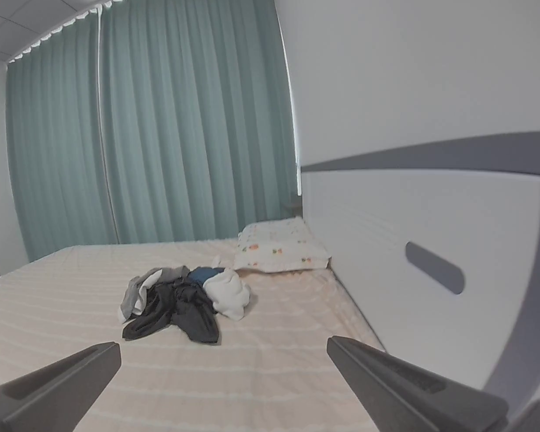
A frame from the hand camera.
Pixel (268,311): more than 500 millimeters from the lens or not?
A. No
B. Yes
B

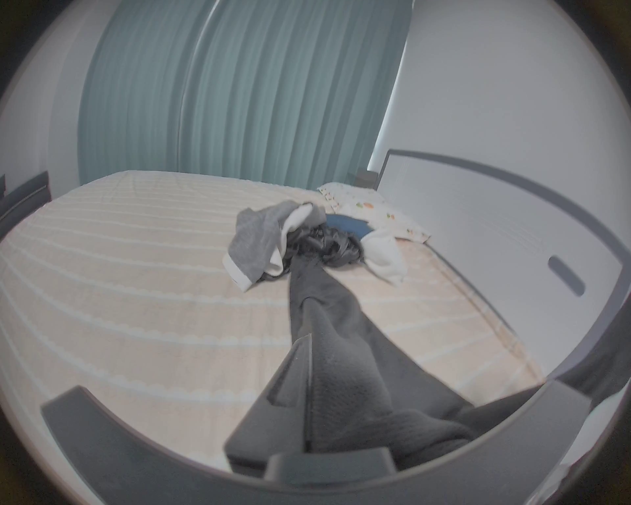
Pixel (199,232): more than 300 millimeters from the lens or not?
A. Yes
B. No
A

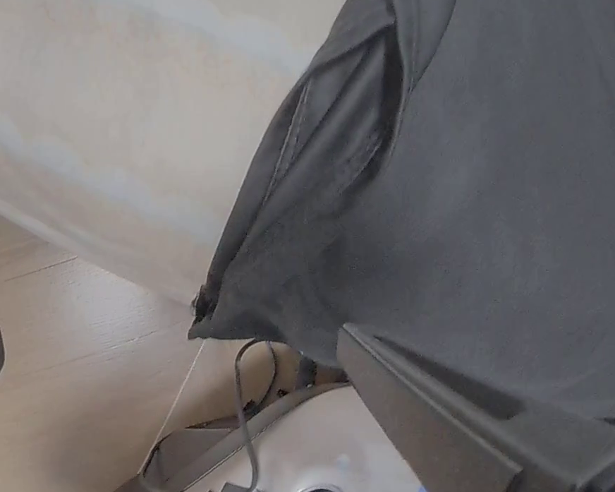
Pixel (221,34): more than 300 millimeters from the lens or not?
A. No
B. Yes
A

